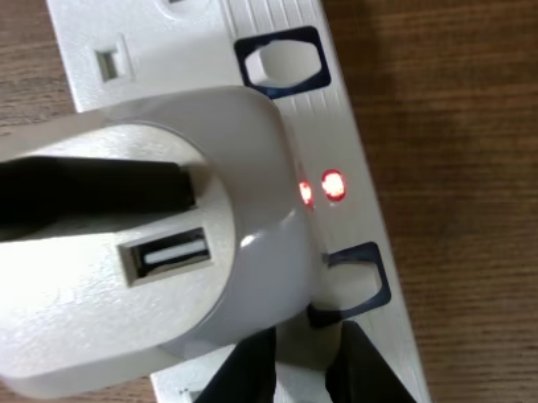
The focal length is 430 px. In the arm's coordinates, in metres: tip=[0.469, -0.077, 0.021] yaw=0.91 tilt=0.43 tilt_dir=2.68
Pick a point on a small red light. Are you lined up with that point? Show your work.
Small red light: pixel (332, 177)
Where the gripper would land: (307, 335)
Error right in the image: about 0.005 m
Error up in the image: about 0.036 m
Image right, in the arm's axes = (cos(yaw), sin(yaw)) = (cos(0.91), sin(0.91)) = (0.614, 0.790)
Image up, in the arm's axes = (-sin(yaw), cos(yaw)) = (-0.790, 0.614)
Move = error right * image right + error up * image up = 0.005 * (0.614, 0.790) + 0.036 * (-0.790, 0.614) = (-0.025, 0.026) m
Goal = tip + move = (0.469, -0.077) + (-0.025, 0.026) = (0.444, -0.051) m
Length of the move = sqrt((-0.025)^2 + 0.026^2) = 0.036 m
Lined up (within 0.02 m)? 0.036 >= 0.02, so no
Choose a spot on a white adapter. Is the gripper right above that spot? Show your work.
White adapter: pixel (91, 309)
Where the gripper would land: (307, 335)
Error right in the image: about -0.032 m
Error up in the image: about 0.014 m
Image right, in the arm's axes = (cos(yaw), sin(yaw)) = (cos(0.91), sin(0.91)) = (0.614, 0.790)
Image up, in the arm's axes = (-sin(yaw), cos(yaw)) = (-0.790, 0.614)
Move = error right * image right + error up * image up = -0.032 * (0.614, 0.790) + 0.014 * (-0.790, 0.614) = (-0.031, -0.017) m
Goal = tip + move = (0.469, -0.077) + (-0.031, -0.017) = (0.438, -0.094) m
Length of the move = sqrt((-0.031)^2 + (-0.017)^2) = 0.035 m
Lined up (within 0.02 m)? 0.035 >= 0.02, so no
